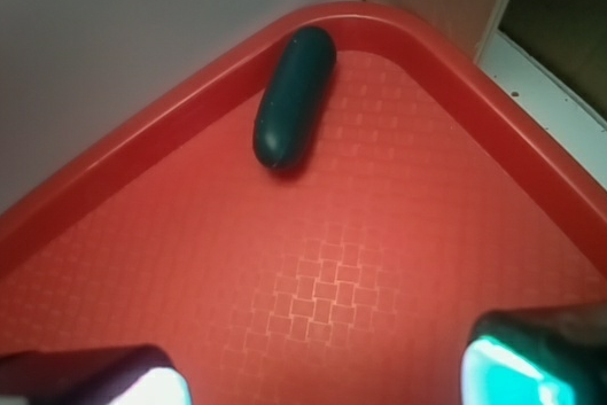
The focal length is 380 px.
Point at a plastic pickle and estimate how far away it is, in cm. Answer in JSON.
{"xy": [294, 95], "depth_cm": 15.9}
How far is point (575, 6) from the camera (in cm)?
15.1
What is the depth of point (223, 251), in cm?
16.6
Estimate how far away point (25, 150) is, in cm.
15.7
